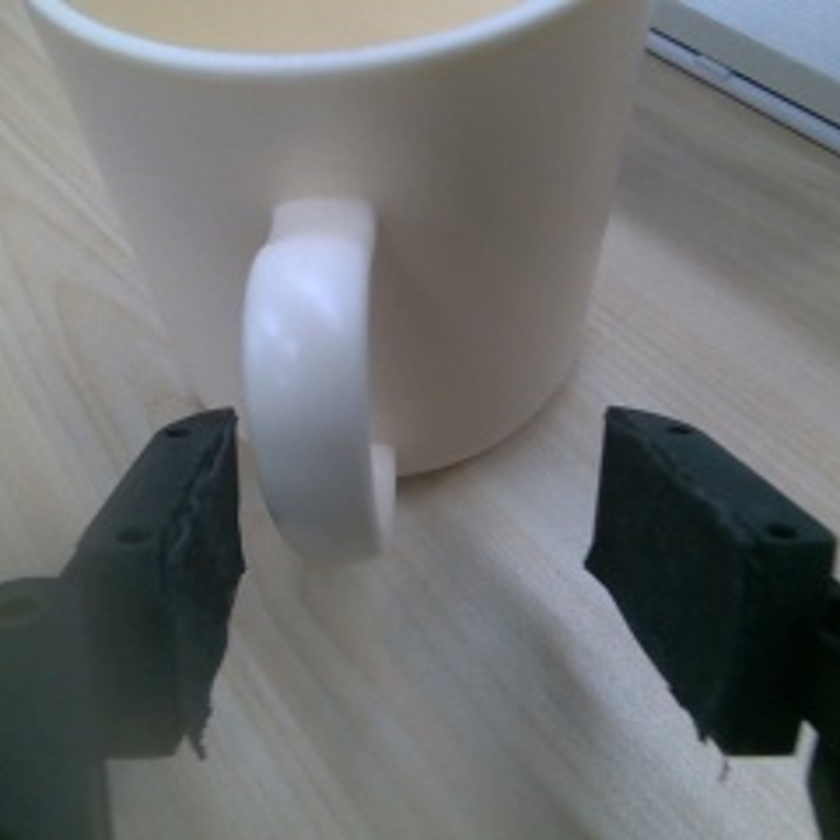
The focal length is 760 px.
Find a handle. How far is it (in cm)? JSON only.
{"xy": [323, 467], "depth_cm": 8.2}
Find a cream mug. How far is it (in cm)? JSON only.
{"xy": [355, 148], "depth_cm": 8.9}
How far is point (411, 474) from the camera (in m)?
0.143
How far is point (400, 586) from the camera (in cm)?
13.7
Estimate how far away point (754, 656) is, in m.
0.071
